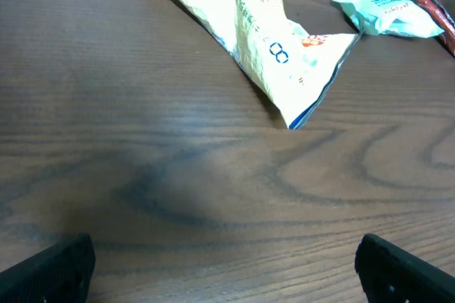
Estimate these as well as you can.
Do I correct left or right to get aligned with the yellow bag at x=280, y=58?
right
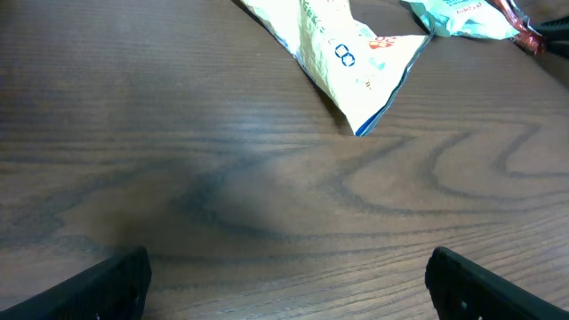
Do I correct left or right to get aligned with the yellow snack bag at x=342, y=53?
right
